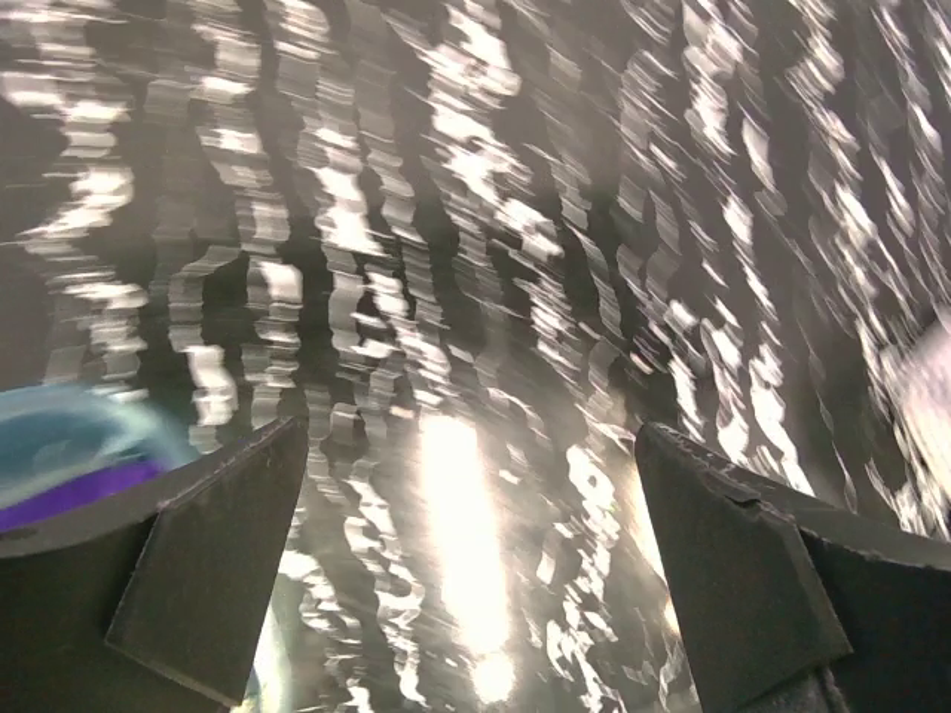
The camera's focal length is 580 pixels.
<question>Need the left-right offset of the purple towel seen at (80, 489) wrt the fingertips. Tell me briefly.</question>
<answer>Best guess: 0.235 meters to the left.</answer>
<question>Would a 0.03 meters advance of the TCP along its approach vector fall short of the purple towel?</question>
<answer>Yes.</answer>
